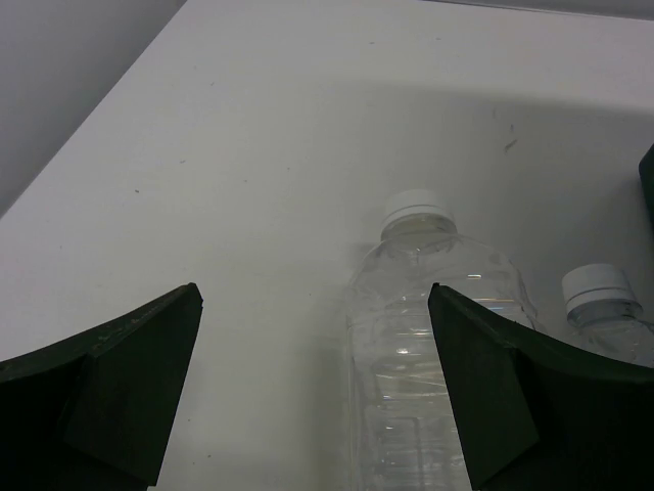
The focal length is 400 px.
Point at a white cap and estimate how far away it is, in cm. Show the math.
Location: (587, 283)
Edges: (595, 264), (600, 300)
Span in pixels = √((600 − 595)² + (300 − 264)²) = 36 px
Actual span ≈ 1.9 cm
Distance = focal length × actual span ÷ span in pixels = 400 × 1.9 ÷ 36 = 21.1 cm
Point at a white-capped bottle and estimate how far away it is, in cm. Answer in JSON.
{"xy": [603, 307], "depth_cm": 18.9}
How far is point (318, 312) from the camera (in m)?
0.23
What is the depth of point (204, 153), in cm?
30.8
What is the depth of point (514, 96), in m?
0.34
